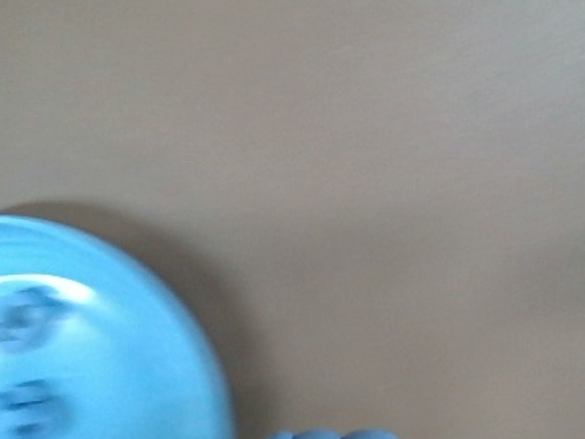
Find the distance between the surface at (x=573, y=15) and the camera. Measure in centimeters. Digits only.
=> 25.6
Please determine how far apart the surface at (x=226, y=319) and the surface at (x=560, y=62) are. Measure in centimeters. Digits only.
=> 19.2
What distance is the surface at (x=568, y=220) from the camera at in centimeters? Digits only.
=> 26.4
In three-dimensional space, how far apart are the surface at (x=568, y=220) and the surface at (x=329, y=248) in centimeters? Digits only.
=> 11.0
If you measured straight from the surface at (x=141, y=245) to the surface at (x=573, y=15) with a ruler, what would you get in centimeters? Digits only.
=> 22.0
